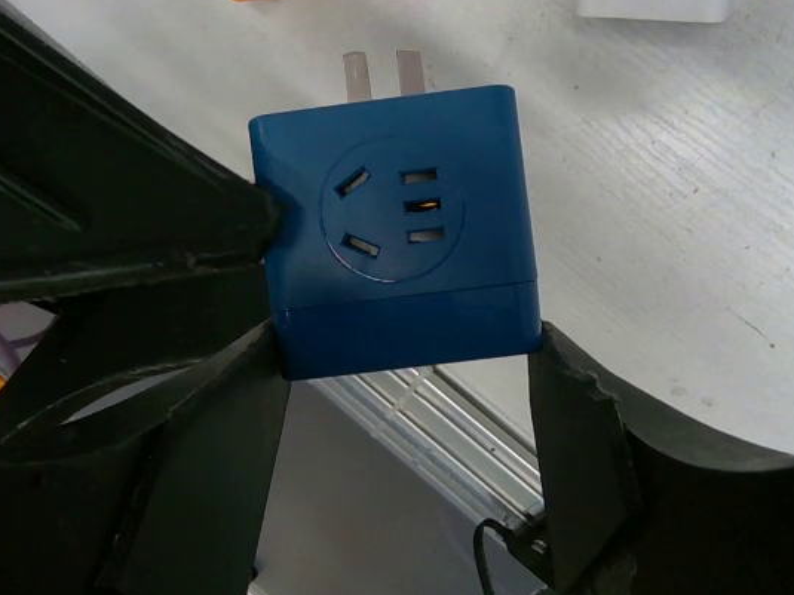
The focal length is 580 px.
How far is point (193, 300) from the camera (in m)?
0.196
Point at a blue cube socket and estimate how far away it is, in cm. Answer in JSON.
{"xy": [392, 227], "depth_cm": 12.3}
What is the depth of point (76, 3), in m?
0.398
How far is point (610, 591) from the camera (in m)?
0.081
